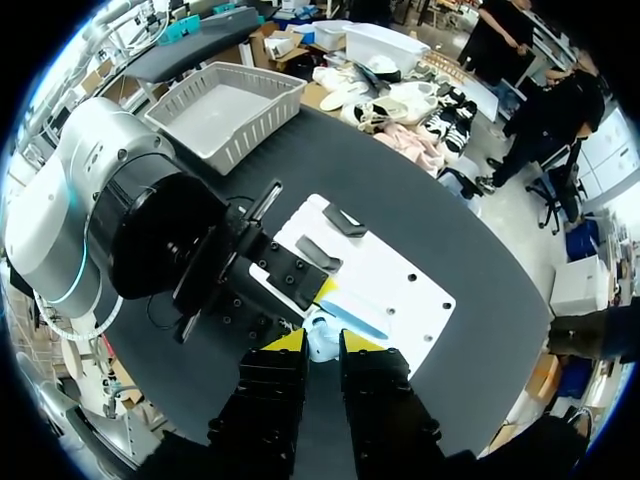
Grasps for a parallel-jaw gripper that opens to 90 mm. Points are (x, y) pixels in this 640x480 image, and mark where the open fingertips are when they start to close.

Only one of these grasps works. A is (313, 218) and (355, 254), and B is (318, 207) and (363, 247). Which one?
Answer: B

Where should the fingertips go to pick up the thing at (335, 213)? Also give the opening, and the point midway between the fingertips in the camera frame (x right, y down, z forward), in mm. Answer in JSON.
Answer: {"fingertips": [[334, 236], [351, 215]], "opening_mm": 43, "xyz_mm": [27, -37, 308]}

